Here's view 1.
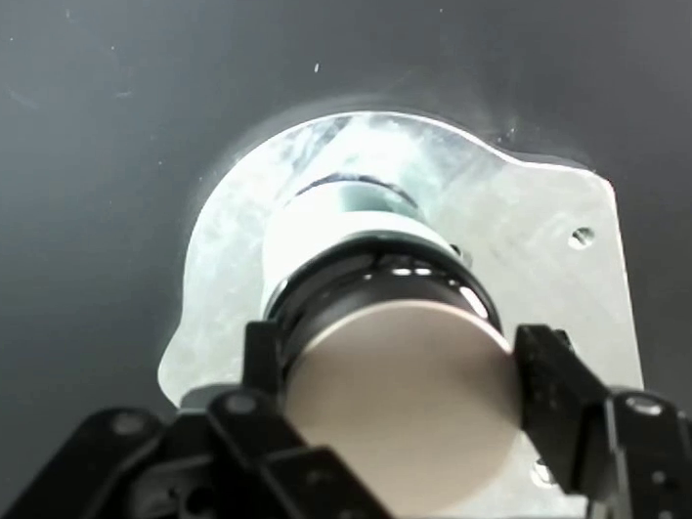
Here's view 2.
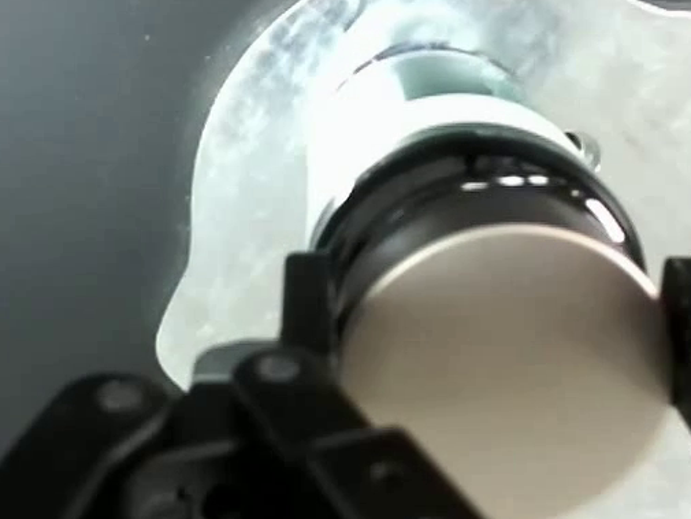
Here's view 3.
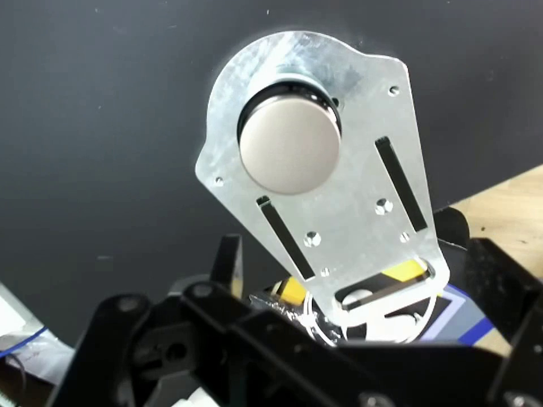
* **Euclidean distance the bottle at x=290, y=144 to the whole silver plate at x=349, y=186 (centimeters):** 14.2
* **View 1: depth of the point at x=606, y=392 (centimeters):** 13.5
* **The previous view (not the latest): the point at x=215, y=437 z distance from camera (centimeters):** 11.8
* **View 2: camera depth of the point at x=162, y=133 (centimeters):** 28.0
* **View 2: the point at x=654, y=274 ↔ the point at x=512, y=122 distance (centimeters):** 10.8
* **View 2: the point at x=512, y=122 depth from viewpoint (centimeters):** 18.8
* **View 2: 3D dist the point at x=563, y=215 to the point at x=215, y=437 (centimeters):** 6.9
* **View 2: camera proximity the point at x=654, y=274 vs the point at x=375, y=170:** point at x=375, y=170
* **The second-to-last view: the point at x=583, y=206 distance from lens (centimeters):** 16.7
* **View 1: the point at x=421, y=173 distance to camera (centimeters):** 25.8
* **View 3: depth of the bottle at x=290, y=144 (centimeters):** 22.4
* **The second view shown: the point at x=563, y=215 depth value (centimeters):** 15.7
